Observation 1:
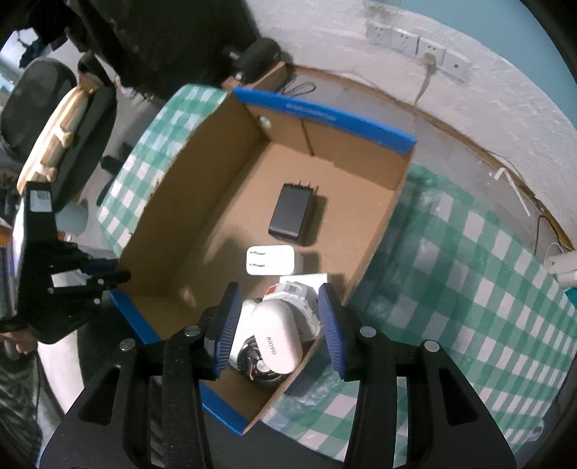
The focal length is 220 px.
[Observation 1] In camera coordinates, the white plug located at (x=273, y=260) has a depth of 22.1cm.
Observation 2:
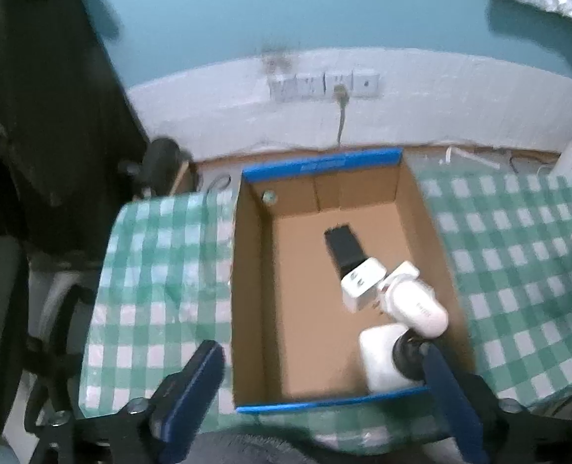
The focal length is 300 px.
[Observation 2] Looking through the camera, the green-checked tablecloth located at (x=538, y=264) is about 36.7cm away.
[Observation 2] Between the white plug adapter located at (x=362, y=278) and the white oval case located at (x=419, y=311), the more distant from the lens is the white plug adapter.
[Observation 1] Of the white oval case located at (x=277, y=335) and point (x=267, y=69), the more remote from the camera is point (x=267, y=69).
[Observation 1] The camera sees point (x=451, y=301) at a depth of 20.8cm.
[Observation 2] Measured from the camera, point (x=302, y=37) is 74.1cm away.
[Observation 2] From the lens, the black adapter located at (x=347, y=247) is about 39.2cm away.
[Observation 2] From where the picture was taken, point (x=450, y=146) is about 100.4cm away.
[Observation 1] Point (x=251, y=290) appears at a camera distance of 27.9cm.
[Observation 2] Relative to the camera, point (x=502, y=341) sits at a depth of 30.6cm.
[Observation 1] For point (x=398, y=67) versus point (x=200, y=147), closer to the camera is point (x=200, y=147).
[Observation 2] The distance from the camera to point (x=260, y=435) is 30.0cm.
